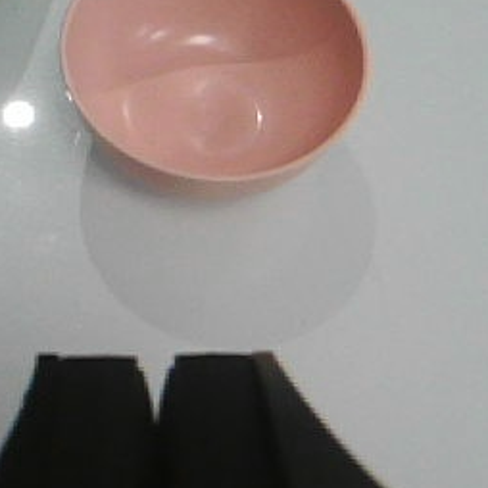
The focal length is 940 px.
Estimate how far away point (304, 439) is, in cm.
9.2
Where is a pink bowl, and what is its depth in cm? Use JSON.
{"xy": [214, 56], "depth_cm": 46.0}
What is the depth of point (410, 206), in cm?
43.8
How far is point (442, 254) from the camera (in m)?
0.426
